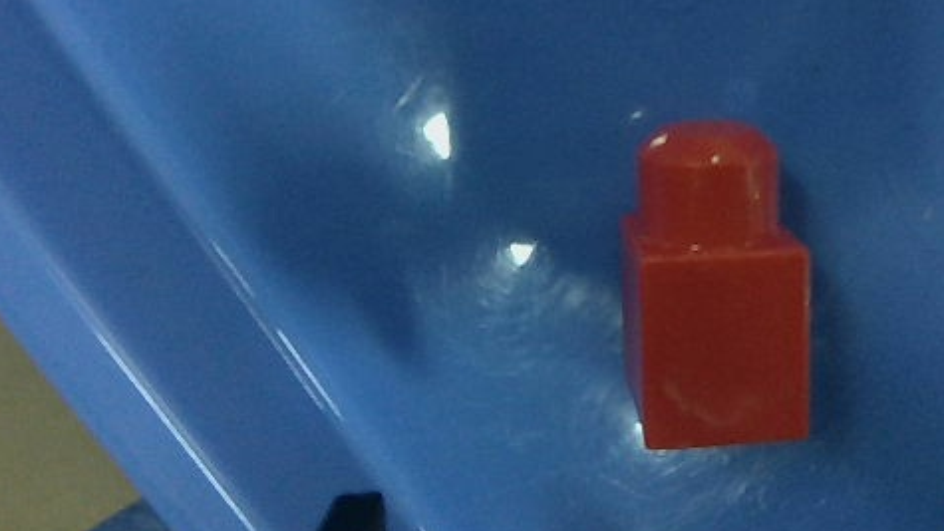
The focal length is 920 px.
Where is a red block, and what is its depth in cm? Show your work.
Pixel: (716, 273)
Edge pixels: (713, 121), (720, 443)
Size in the image = √((720 − 713)² + (443 − 121)²) = 322 px
Physical size ≈ 6.0 cm
Depth = focal length × physical size ÷ size in the image = 920 × 6.0 ÷ 322 = 17.1 cm
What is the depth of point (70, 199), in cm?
16.1
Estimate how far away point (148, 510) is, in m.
0.20
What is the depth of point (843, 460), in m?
0.21
